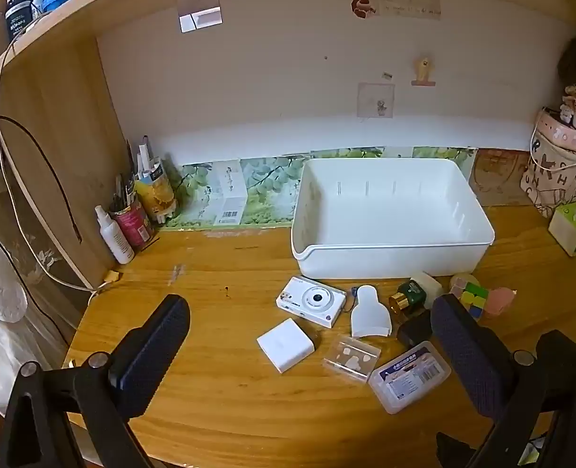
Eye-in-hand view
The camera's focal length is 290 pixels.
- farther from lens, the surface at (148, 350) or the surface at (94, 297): the surface at (94, 297)
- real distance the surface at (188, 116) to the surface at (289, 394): 519 mm
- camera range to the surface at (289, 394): 323 mm
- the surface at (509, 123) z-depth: 457 mm
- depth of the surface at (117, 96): 493 mm
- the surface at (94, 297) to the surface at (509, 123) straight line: 933 mm
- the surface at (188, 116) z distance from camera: 527 mm
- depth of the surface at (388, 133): 519 mm
